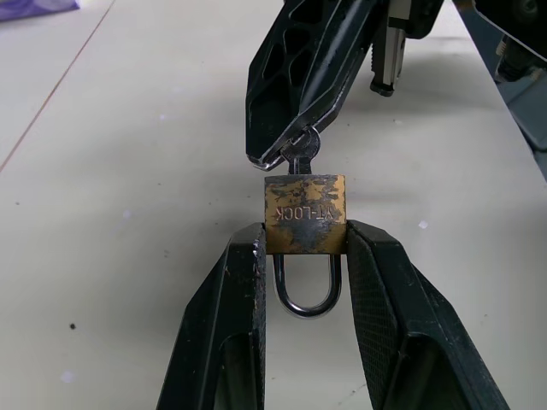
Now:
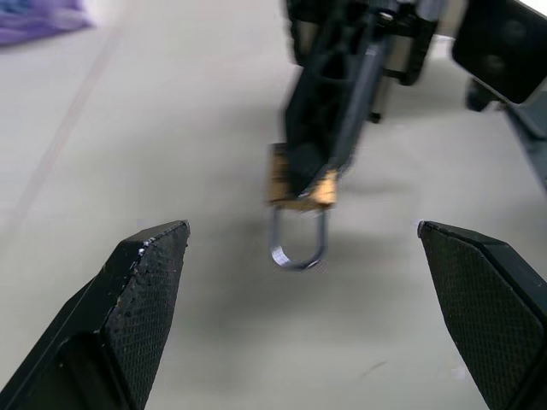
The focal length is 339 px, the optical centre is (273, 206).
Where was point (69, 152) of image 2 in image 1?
[46, 139]
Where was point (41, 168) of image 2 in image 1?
[14, 155]
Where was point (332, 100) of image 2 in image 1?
moved
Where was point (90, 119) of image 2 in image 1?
[71, 105]
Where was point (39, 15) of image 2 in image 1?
out of view
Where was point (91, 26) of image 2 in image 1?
[79, 9]
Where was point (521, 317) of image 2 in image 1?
on the gripper
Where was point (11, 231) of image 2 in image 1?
out of view
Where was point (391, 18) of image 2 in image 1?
out of view
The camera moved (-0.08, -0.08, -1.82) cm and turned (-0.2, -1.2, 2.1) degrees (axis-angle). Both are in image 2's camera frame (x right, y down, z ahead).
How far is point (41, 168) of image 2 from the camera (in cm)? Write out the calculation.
In image 1: (14, 155)
Lens distortion: too large to triangulate
Depth by eye ≈ 26.5 cm
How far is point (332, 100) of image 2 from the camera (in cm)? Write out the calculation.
In image 1: it moved, so can't triangulate
Depth by eye ≈ 10.6 cm
